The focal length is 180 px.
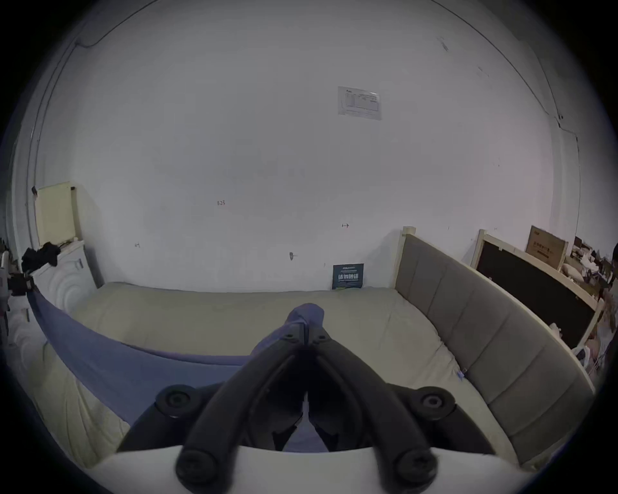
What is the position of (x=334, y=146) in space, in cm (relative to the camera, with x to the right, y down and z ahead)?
(11.7, -47.1, 76.3)

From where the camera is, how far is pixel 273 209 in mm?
838

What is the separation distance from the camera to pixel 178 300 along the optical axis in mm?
784

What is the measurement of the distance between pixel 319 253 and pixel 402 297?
0.485 metres

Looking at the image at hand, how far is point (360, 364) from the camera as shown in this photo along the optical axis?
0.065 metres

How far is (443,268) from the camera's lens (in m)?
0.576

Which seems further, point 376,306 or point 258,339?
point 376,306

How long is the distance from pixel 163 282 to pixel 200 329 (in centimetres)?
54.9

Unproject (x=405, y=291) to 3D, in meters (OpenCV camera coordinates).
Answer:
(0.486, 0.224, 0.824)

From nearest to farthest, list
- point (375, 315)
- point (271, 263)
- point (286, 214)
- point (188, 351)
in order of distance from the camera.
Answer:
point (188, 351)
point (375, 315)
point (286, 214)
point (271, 263)

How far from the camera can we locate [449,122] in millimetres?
728

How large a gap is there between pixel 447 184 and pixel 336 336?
1.069 meters

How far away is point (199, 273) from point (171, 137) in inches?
29.67

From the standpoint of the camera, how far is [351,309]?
0.791 m

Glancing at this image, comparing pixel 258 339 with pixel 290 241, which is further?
pixel 290 241

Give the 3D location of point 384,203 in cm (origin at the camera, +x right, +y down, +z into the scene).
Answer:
(38.9, -22.7, 88.1)

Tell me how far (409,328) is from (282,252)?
68.4cm

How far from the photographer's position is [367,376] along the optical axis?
0.190 ft

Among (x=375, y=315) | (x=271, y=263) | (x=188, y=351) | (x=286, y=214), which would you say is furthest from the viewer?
(x=271, y=263)

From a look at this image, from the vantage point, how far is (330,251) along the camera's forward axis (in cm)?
94.2

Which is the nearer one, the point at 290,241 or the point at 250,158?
the point at 250,158

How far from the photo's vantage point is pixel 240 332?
637mm

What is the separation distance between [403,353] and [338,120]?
100.5cm
